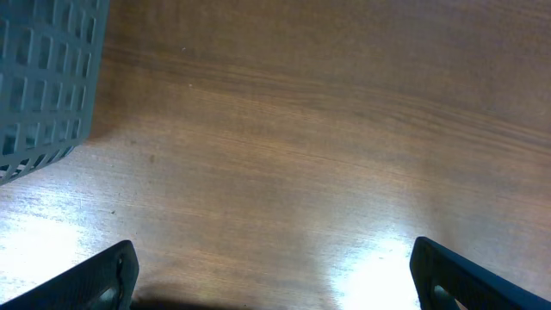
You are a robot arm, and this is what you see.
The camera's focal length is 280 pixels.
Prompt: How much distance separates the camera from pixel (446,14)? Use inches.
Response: roughly 14.5 inches

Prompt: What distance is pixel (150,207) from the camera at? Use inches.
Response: roughly 14.9 inches

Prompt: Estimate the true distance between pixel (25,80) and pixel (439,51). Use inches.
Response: roughly 17.9 inches

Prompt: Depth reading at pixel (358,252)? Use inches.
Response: roughly 15.9 inches

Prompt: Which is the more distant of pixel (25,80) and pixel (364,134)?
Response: pixel (364,134)

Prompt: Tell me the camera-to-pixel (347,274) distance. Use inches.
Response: roughly 16.1 inches

